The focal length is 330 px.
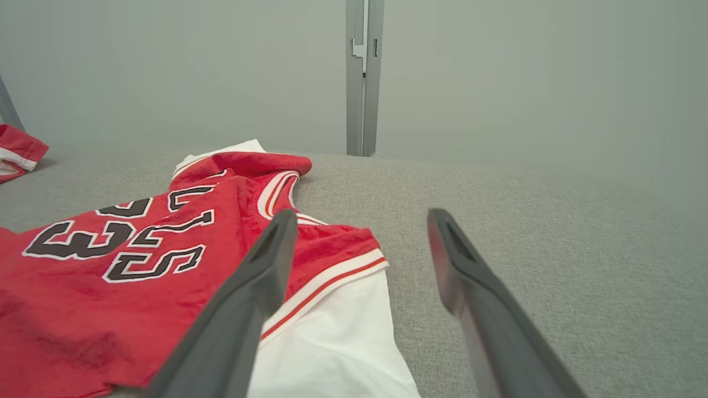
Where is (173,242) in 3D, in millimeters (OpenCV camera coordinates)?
(-147, 35, 265)

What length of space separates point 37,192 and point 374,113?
0.57m

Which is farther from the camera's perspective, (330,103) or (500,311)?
(330,103)

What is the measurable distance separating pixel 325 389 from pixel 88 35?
905 millimetres

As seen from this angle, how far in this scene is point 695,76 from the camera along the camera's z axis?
1.861 ft

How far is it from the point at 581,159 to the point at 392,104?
0.42 metres

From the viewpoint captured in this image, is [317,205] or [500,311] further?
[317,205]

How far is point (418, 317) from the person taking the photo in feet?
0.81

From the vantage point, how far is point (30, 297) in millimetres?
207

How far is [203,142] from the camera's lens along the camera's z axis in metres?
0.80

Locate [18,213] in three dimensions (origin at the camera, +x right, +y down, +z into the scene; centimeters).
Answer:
(-36.8, 1.6, 34.0)

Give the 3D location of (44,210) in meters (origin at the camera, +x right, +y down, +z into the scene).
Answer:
(-0.340, 0.013, 0.345)

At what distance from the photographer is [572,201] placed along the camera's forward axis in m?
0.40

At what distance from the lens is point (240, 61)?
0.69 metres

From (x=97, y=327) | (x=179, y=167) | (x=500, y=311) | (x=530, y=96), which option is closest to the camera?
(x=500, y=311)

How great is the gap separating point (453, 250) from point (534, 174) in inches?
16.80

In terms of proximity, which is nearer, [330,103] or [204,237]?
[204,237]

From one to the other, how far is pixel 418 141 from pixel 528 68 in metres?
0.25

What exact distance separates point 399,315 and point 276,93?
614 millimetres

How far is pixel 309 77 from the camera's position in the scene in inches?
27.64

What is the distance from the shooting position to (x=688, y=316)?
0.26m

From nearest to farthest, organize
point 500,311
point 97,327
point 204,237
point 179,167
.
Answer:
point 500,311, point 97,327, point 204,237, point 179,167

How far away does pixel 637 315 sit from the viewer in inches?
10.05
